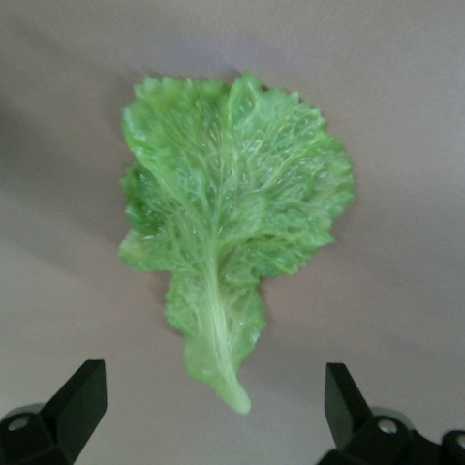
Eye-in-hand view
1. What left-right and up-down translation of the end effector aligns it with the green lettuce leaf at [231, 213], leaving depth alone? I need it in millimeters. Roughly is fine.
right by 5 millimeters, then up by 67 millimeters
2. how far do the fingers have to go forward to get to the green lettuce leaf
I need it in millimeters. Roughly is fine.
23 millimeters
